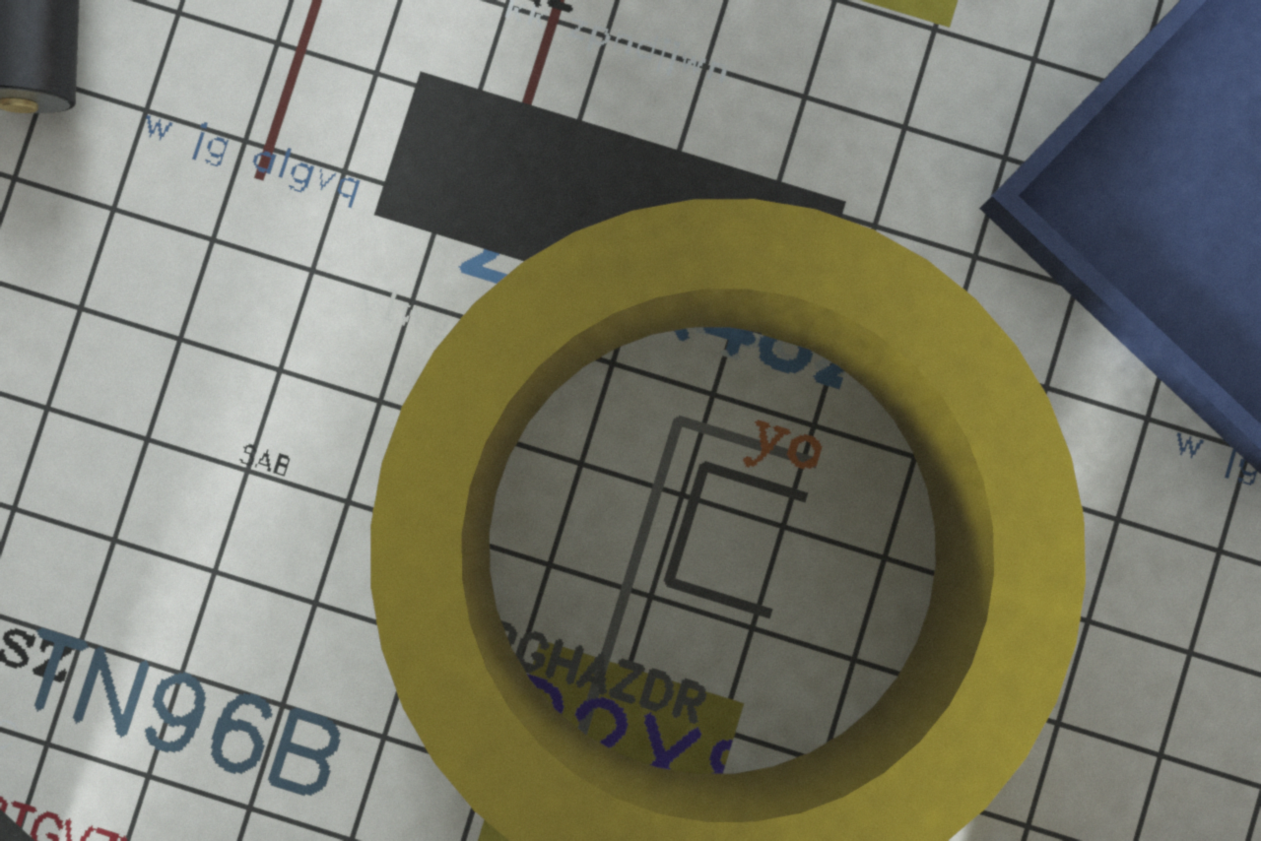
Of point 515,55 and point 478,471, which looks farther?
point 515,55

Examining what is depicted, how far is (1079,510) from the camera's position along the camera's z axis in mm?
246

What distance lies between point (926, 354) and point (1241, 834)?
0.109 metres

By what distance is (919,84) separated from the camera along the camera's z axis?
0.299 meters

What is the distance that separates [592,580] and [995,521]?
7.6cm

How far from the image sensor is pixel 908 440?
29.2 centimetres

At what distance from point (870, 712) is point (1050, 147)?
3.89 inches

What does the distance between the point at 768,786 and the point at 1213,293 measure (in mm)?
113

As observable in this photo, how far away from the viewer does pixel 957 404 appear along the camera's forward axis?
24.7 cm

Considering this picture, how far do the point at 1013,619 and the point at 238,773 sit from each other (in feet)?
0.436

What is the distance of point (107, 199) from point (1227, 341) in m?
0.193

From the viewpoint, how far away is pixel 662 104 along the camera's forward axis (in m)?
0.299

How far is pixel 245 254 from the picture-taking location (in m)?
0.297

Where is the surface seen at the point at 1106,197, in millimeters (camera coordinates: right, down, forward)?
(81, -38, 294)

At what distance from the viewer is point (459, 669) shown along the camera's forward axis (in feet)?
0.803

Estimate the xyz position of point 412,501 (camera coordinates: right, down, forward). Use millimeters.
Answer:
(-31, 12, 246)

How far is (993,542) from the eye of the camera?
0.807 feet

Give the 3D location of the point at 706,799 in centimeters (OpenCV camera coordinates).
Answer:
(1.2, 5.8, 26.4)

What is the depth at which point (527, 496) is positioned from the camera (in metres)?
0.294
